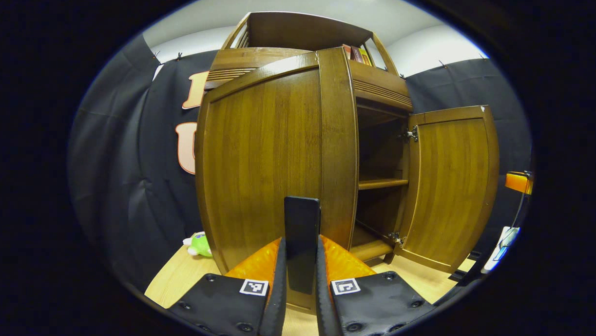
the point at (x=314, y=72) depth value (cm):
15.0
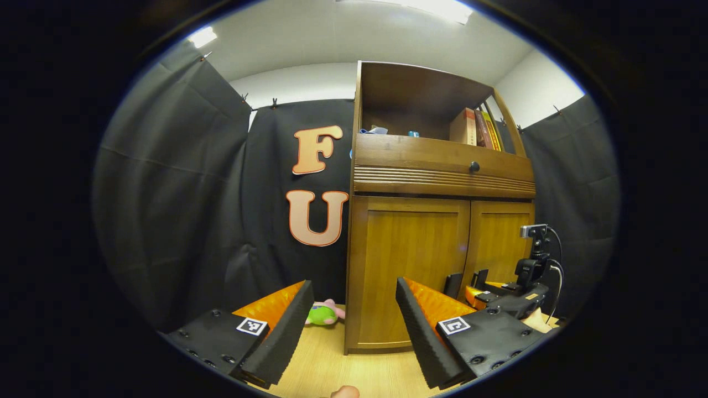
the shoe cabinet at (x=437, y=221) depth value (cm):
36.2
